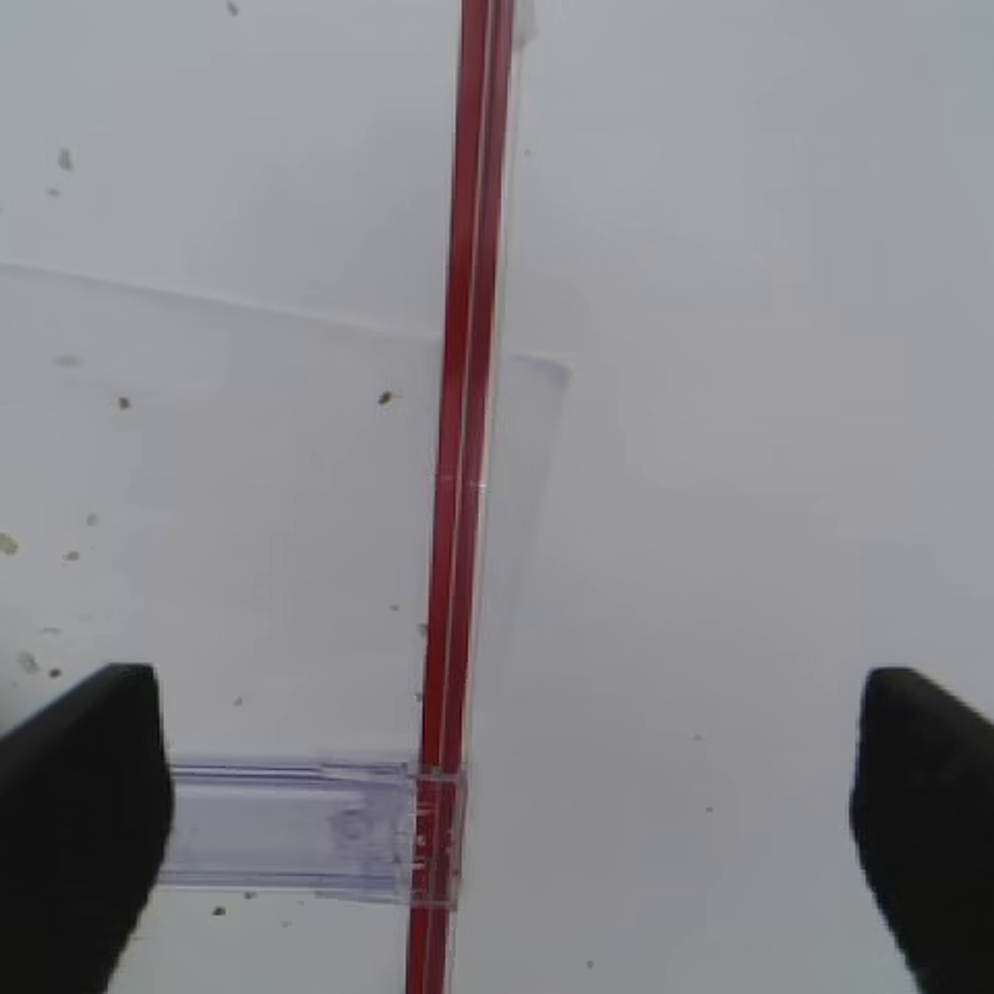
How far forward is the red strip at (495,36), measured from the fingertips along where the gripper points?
5 inches.
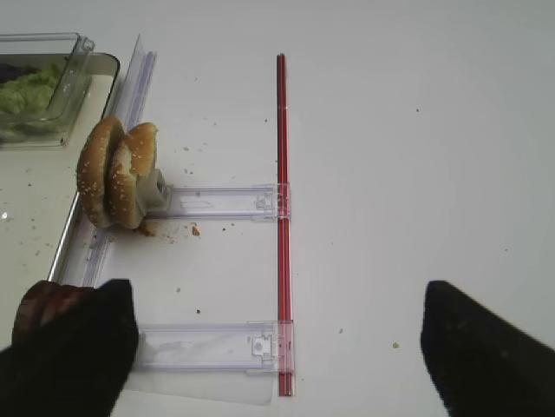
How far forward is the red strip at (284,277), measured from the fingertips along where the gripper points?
8 inches.
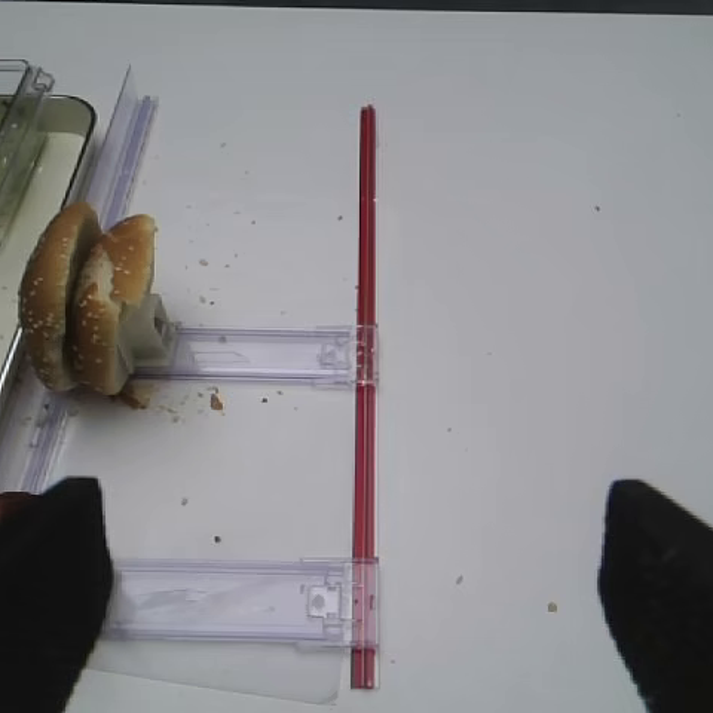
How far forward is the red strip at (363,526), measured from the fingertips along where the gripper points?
8 inches.
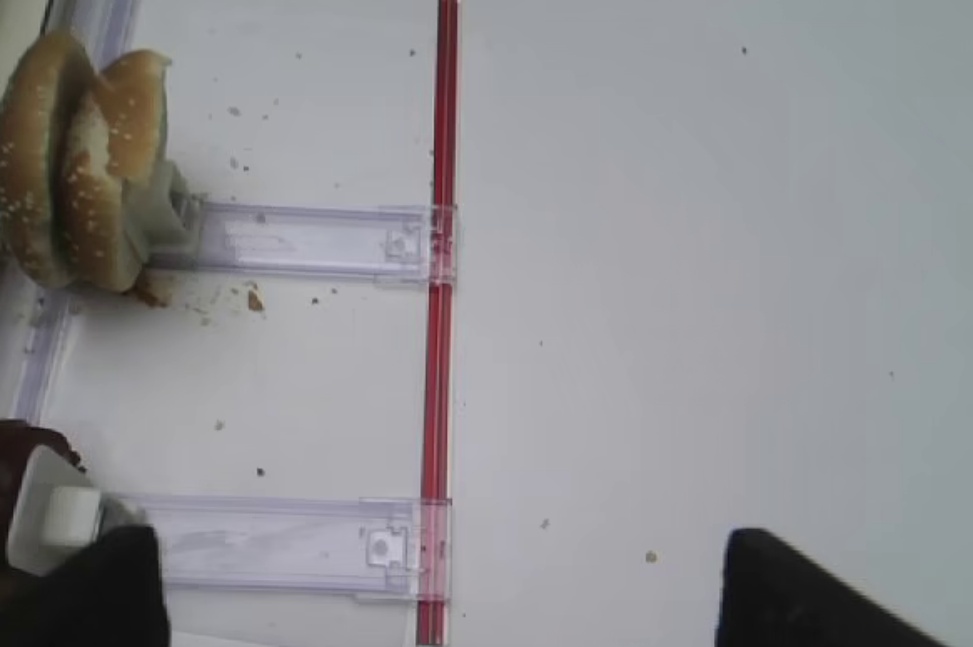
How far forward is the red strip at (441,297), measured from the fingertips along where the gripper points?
10 inches.
